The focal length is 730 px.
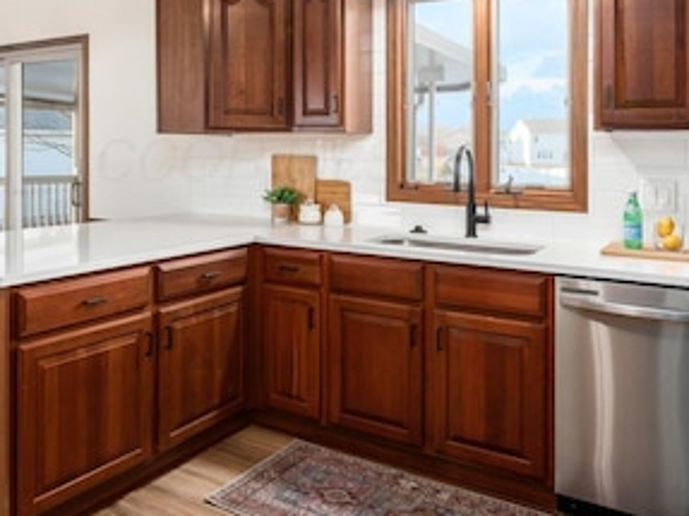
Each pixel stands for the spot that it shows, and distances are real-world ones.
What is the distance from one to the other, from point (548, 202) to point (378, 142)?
2.86 ft

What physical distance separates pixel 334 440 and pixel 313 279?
700 mm

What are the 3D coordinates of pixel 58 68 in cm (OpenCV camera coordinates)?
(-204, -135, 488)

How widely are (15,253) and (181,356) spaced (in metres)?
0.78

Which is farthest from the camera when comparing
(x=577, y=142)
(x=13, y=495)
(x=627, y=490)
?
(x=577, y=142)

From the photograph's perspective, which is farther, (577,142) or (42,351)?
(577,142)

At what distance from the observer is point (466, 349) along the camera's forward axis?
2.94 metres

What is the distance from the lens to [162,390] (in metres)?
2.89

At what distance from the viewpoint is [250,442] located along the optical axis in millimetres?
3354

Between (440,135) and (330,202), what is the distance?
2.18ft

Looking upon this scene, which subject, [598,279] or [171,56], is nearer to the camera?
[598,279]

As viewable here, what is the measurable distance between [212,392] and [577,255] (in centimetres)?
158

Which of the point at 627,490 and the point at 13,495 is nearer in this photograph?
the point at 13,495

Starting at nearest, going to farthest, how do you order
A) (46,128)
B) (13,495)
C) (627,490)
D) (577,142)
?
(13,495) → (627,490) → (577,142) → (46,128)

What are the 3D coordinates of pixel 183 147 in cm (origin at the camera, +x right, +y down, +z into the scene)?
(-96, -66, 423)

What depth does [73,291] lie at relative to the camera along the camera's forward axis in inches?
95.1

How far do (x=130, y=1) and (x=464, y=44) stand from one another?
2.17 m

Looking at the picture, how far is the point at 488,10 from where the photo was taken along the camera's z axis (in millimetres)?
3371

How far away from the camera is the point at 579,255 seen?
295 centimetres

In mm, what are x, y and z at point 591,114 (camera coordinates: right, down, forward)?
(1023, -621, 3196)

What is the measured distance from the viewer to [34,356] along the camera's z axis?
2.30m

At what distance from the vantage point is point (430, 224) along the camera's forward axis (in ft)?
11.9

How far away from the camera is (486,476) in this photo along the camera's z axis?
3.03 meters
